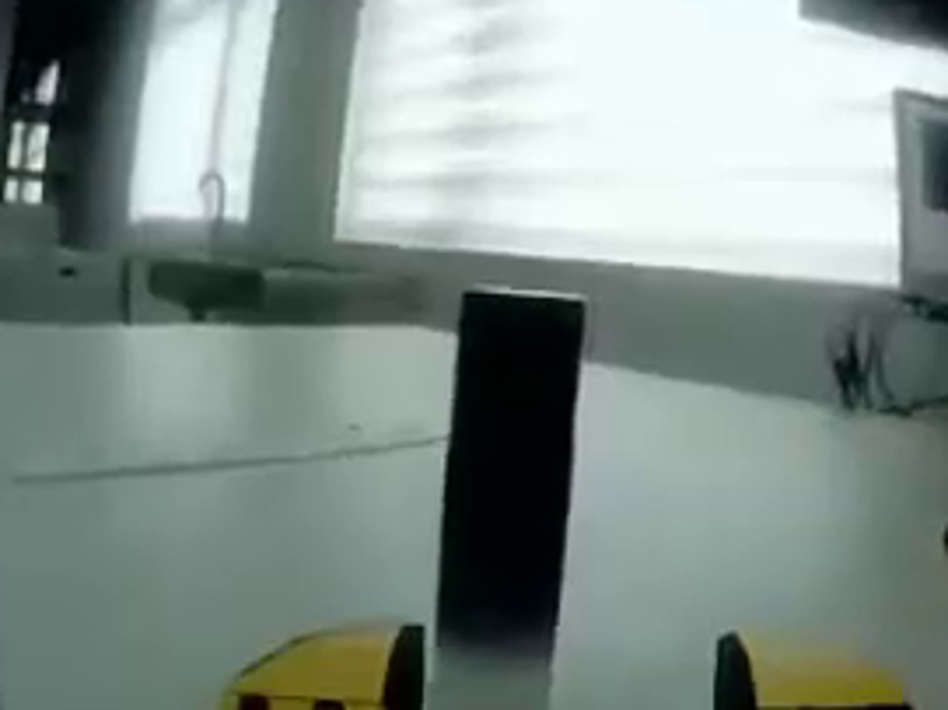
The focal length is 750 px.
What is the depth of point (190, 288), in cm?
212.1
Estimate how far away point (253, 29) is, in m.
2.798
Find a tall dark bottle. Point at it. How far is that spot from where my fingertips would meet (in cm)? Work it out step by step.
Where the fingertips would meet: pixel (518, 602), depth ≈ 12.4 cm
Tall dark bottle: pixel (512, 519), depth ≈ 17.0 cm
Ahead = object depth - fingertip depth = 17.0 - 12.4 = 4.6 cm
Right of the fingertips ≈ -0.2 cm
Down from the fingertips ≈ -0.3 cm
Distance = √(ahead² + right² + down²) = √(4.6² + (-0.2)² + (-0.3)²) = 4.6 cm
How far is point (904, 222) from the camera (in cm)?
79.1
